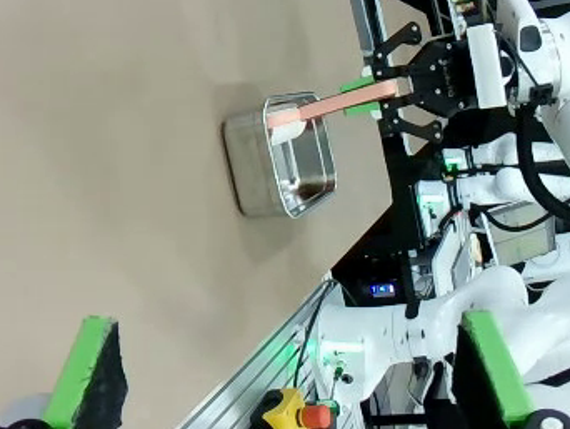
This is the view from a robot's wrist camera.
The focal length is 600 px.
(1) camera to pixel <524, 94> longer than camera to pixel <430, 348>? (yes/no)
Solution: no
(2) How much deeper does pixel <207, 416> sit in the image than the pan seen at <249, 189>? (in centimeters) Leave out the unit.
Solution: 16.7
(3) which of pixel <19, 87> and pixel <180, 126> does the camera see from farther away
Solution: pixel <180, 126>
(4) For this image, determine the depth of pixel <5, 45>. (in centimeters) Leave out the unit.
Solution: 35.7
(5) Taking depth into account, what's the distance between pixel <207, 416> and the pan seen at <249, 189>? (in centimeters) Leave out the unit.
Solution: 34.6
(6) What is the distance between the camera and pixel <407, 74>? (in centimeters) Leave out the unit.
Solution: 61.6
